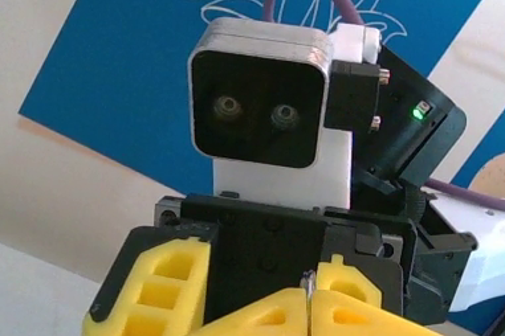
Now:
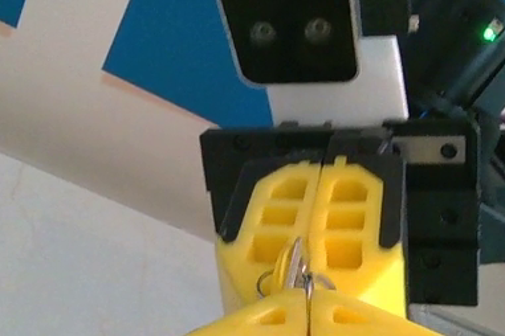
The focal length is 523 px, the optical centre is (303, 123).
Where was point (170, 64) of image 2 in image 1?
[93, 109]
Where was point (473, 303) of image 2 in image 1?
out of view
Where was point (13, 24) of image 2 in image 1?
out of view
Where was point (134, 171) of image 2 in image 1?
[47, 219]
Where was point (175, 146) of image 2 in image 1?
[94, 193]
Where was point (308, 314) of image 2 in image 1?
on the gripper
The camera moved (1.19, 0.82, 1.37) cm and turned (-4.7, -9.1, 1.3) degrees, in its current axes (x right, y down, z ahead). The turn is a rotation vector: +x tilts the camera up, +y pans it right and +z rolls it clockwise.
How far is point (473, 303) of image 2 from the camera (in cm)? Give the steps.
In image 1: out of view, so can't triangulate
Depth by eye ≈ 18.7 cm
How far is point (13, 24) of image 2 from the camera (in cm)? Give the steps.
In image 1: out of view, so can't triangulate
Depth by eye ≈ 63.4 cm
